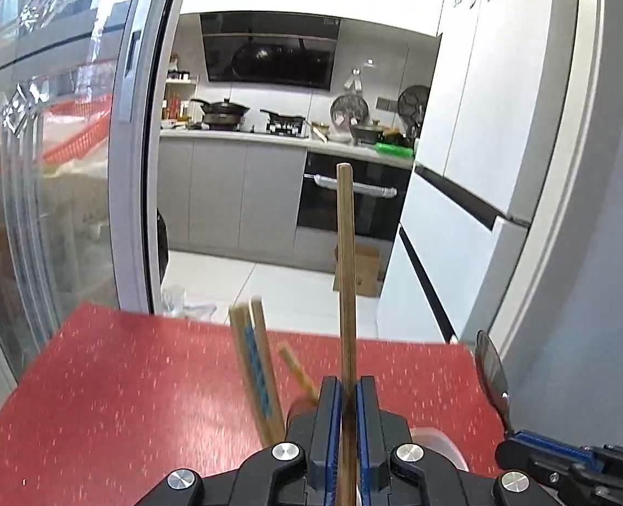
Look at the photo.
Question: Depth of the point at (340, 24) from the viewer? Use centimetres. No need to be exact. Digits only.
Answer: 179

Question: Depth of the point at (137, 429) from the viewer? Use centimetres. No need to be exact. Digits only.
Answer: 33

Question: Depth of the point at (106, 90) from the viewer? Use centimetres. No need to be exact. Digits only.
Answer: 45

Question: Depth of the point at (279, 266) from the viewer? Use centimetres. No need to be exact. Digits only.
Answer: 210

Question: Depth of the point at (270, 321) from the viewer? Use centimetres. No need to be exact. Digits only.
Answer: 156

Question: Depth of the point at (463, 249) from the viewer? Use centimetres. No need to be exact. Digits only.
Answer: 71

